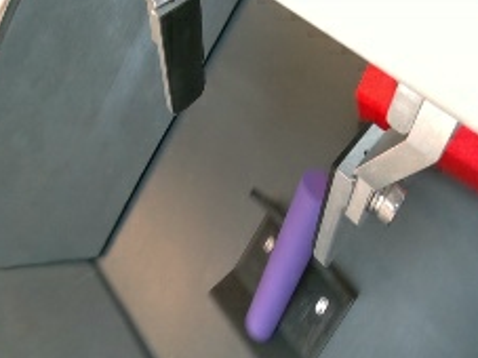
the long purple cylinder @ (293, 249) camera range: 27.8 cm
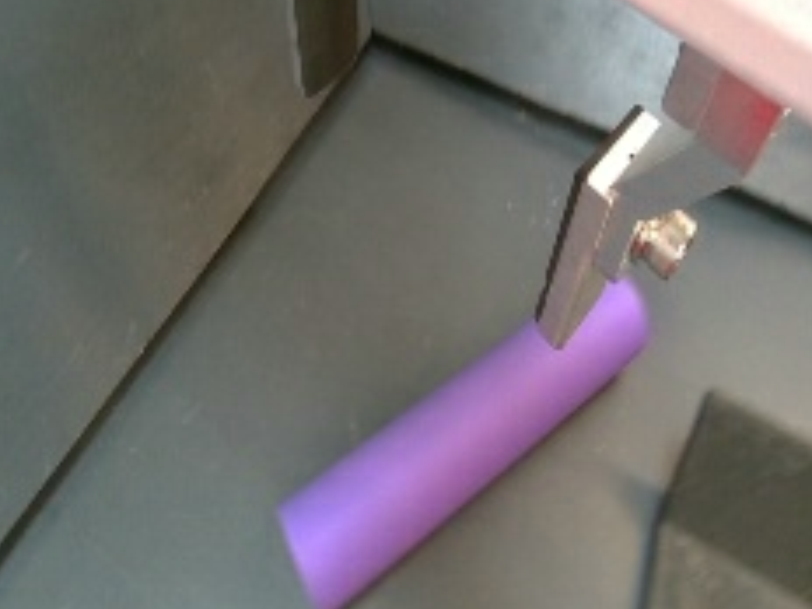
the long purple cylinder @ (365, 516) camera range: 17.6 cm
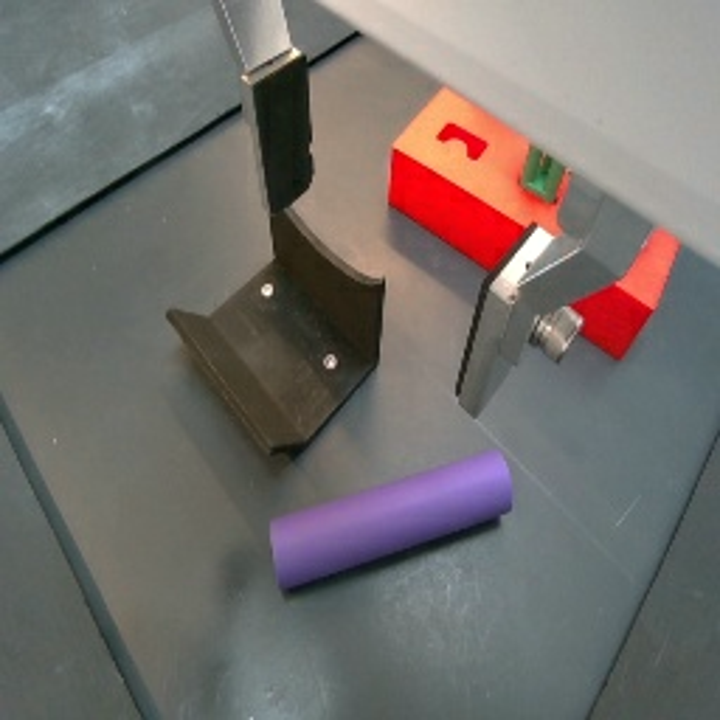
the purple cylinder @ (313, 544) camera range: 25.6 cm
